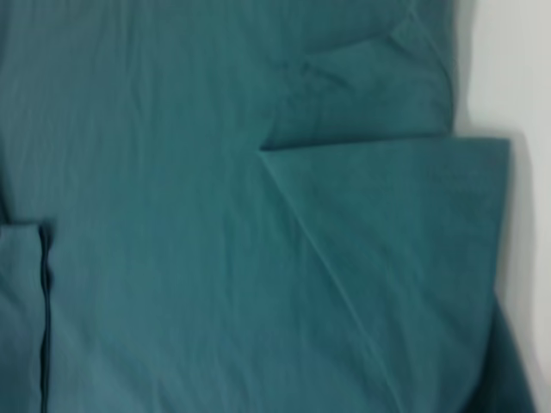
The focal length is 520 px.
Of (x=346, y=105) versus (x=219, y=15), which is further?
(x=219, y=15)

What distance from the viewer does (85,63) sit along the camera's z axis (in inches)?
17.46

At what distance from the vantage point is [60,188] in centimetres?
44.5

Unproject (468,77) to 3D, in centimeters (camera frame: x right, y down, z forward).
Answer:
(8.0, -5.6, 22.3)

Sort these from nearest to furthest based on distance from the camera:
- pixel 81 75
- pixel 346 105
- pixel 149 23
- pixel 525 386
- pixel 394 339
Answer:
pixel 525 386
pixel 394 339
pixel 346 105
pixel 149 23
pixel 81 75

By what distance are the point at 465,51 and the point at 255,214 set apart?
0.13m

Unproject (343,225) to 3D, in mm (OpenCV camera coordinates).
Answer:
(30, 8, 250)

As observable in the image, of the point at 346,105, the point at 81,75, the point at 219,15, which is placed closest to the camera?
the point at 346,105

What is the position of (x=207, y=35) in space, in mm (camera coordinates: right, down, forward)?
(-47, -112, 339)

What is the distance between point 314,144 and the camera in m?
0.27

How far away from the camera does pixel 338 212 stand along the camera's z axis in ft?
0.83

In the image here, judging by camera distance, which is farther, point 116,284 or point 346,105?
point 116,284

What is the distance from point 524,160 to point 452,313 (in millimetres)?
66

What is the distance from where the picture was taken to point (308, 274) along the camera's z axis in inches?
10.26

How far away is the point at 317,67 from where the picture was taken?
10.80 inches

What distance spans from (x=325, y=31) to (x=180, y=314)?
0.19 meters

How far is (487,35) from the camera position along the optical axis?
0.720 ft

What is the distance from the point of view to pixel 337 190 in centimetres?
25.5

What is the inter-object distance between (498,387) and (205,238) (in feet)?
0.59

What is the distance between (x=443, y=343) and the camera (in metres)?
0.21

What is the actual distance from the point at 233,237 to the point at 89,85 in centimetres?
22.1

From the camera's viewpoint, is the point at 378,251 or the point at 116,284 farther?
the point at 116,284

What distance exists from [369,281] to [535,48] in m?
0.12
